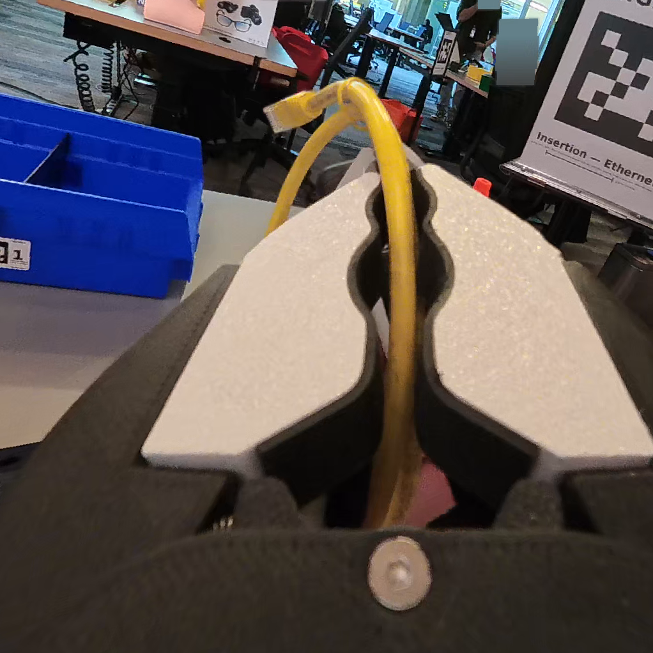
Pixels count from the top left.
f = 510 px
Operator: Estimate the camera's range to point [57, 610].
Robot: ~61 millimetres
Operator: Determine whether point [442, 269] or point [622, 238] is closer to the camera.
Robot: point [442, 269]
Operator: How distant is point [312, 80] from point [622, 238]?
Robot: ~2962 millimetres
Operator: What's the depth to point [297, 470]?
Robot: ~74 millimetres
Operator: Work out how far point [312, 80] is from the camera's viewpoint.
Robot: ~2327 millimetres
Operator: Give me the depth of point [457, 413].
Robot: ~70 millimetres
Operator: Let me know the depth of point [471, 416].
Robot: ~69 millimetres
